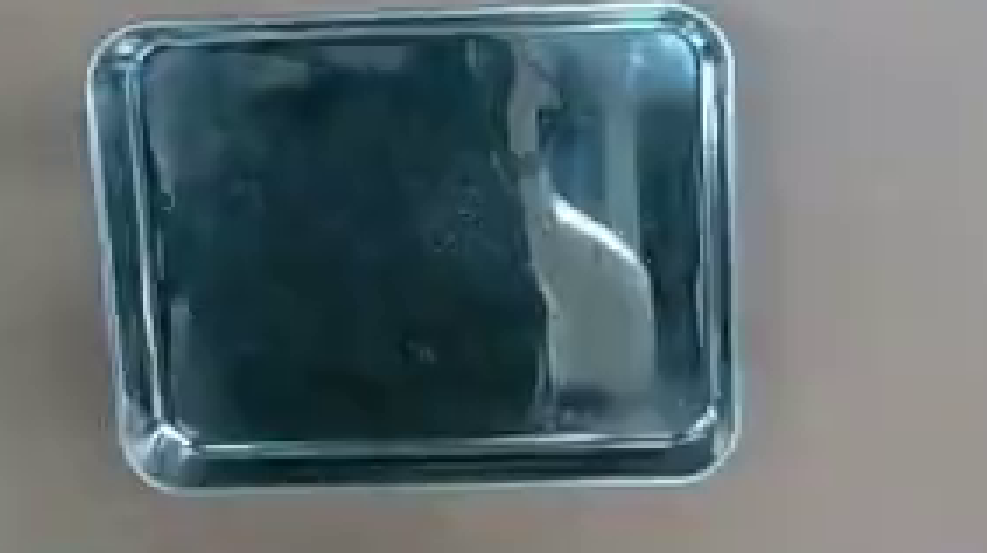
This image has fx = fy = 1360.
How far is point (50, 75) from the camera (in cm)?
57.5
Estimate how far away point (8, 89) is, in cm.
57.6
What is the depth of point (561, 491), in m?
0.595
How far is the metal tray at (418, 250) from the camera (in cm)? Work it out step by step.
Physical size ≈ 26.7 cm
Edges: (102, 254), (729, 240)
Apparent size = sqrt((729 - 102)^2 + (254 - 240)^2) = 627 px
Depth = focal length * physical size / apparent size = 1360 * 26.7 / 627 = 57.9 cm
